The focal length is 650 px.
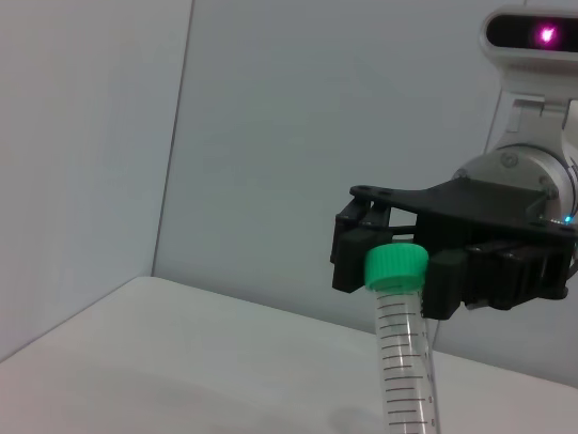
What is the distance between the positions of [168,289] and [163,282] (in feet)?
0.071

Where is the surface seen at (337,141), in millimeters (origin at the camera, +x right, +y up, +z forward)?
(61, 96, 832)

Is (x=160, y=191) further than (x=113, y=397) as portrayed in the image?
Yes

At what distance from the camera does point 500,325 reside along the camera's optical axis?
849 mm

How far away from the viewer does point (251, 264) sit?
88.3 cm

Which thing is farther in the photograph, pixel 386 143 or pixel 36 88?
pixel 386 143

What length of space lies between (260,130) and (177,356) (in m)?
0.320

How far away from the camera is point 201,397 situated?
60.5cm

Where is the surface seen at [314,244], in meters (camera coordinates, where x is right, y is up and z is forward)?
(0.034, -0.036, 0.862)

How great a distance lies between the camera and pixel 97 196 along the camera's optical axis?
0.694 metres

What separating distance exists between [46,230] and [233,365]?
0.765 ft

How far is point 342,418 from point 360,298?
26.2cm

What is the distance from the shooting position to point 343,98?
32.31 inches

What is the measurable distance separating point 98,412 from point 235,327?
0.255m

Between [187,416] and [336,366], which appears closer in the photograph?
[187,416]

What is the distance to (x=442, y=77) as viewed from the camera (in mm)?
797

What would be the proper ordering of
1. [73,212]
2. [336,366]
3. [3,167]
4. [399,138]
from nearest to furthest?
1. [3,167]
2. [73,212]
3. [336,366]
4. [399,138]

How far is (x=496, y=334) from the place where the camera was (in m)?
0.852

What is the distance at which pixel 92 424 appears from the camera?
1.725 ft

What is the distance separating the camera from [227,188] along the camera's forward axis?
869 millimetres

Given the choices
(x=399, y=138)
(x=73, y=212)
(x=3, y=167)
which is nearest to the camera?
(x=3, y=167)

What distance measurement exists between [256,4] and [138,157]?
243 millimetres

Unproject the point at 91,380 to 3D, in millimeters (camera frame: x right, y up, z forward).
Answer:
(-181, -149, 592)
